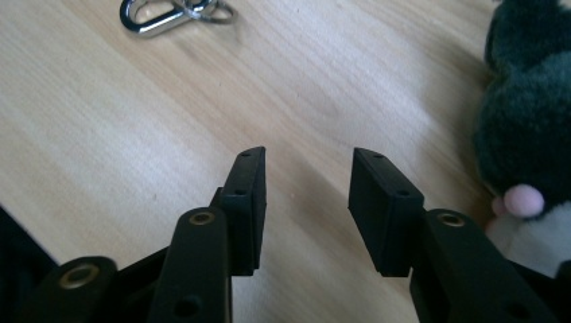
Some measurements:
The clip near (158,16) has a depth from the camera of 5.4 in.
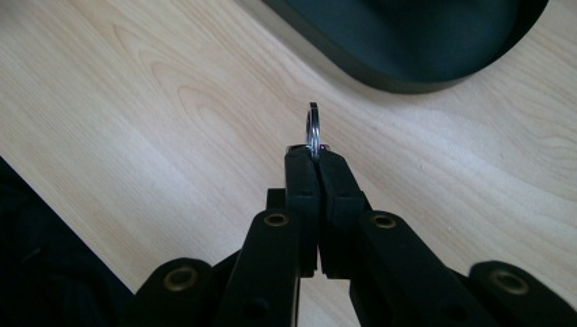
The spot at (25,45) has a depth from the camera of 9.5 in.
